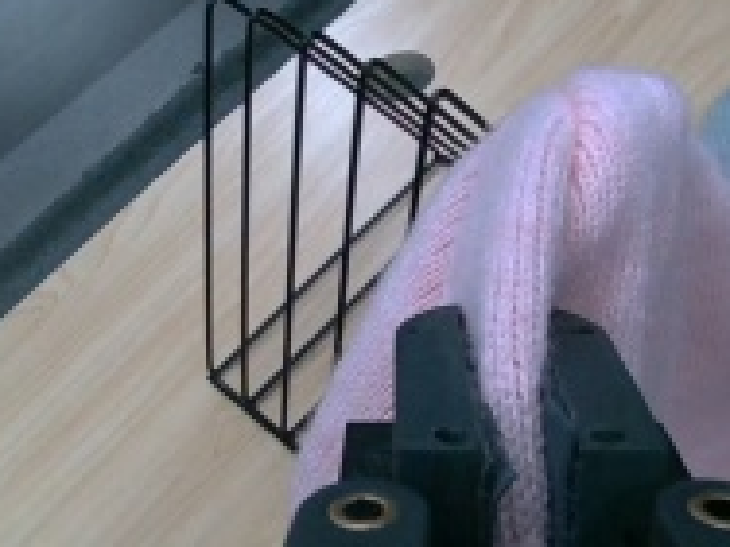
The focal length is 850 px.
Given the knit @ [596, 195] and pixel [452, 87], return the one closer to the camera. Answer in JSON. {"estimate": "knit @ [596, 195]"}
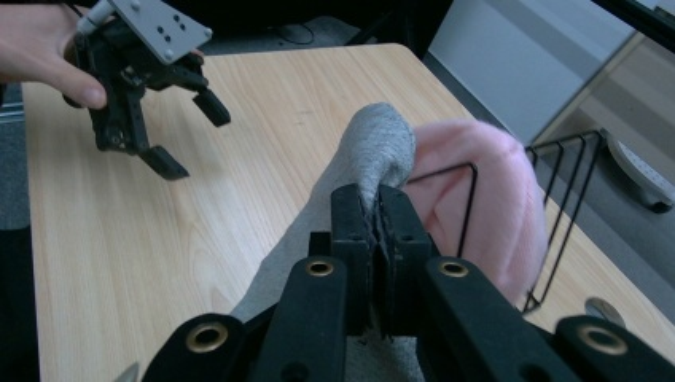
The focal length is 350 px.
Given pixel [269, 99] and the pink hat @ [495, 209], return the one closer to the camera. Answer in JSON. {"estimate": "pink hat @ [495, 209]"}
